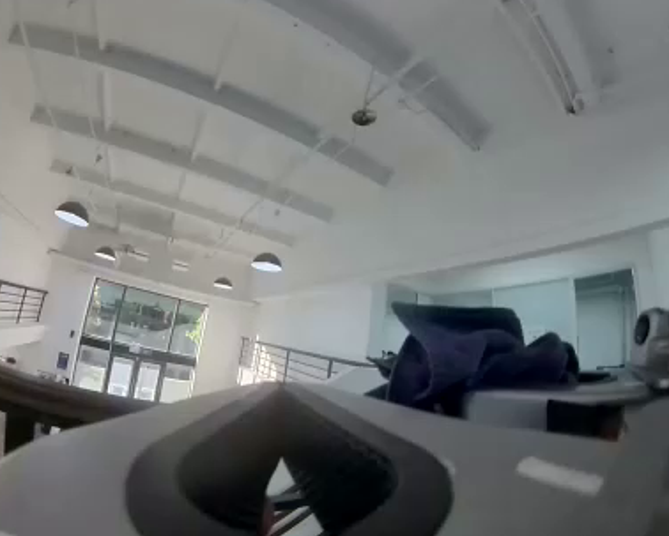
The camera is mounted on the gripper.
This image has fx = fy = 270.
From this vantage point, how far off is the point at x=61, y=331? Reply in plain English. Looks like 3.46 metres.
What's nearer the camera in this picture, the ceiling located at x=248, y=18 or the point at x=69, y=276? Reply in plain English. Pretty sure it's the ceiling located at x=248, y=18.
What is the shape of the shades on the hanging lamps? Dome-shaped
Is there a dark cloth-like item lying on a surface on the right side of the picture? Yes, there is.
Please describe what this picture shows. The picture shows a bright, white interior with a high beamed ceiling, hanging lamps, metal railings and tall glass doors in the background, with a grey and black object in the foreground and a crumpled dark fabric item to the right.
